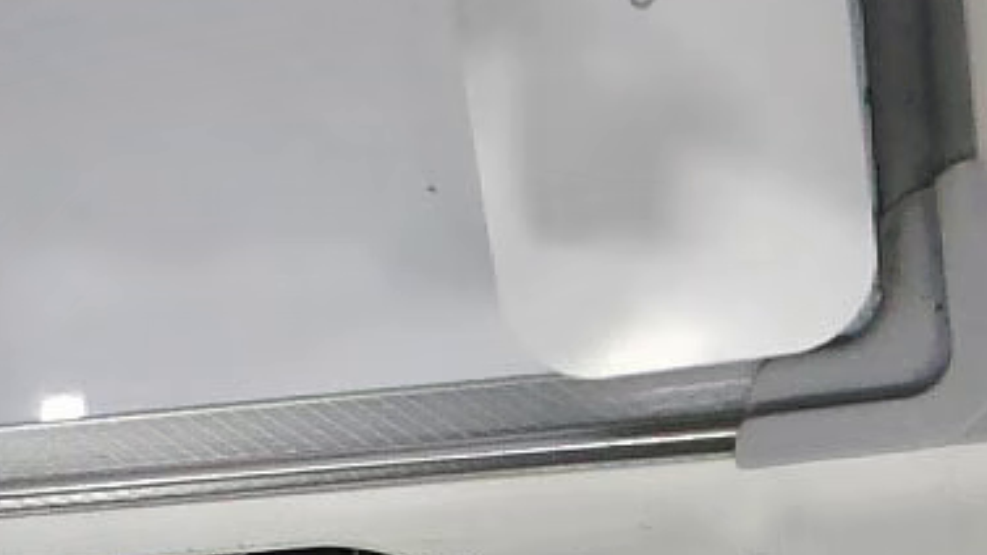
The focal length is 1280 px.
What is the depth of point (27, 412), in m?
0.26
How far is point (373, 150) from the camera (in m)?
0.24
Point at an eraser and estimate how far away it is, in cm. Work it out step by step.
Position in the image: (650, 98)
Edge pixels: (470, 113), (860, 63)
Apparent size = sqrt((860 - 470)**2 + (113 - 63)**2) = 393 px
Actual size ~ 6.1 cm
Depth = focal length * actual size / apparent size = 1280 * 6.1 / 393 = 19.9 cm
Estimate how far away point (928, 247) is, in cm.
21.9
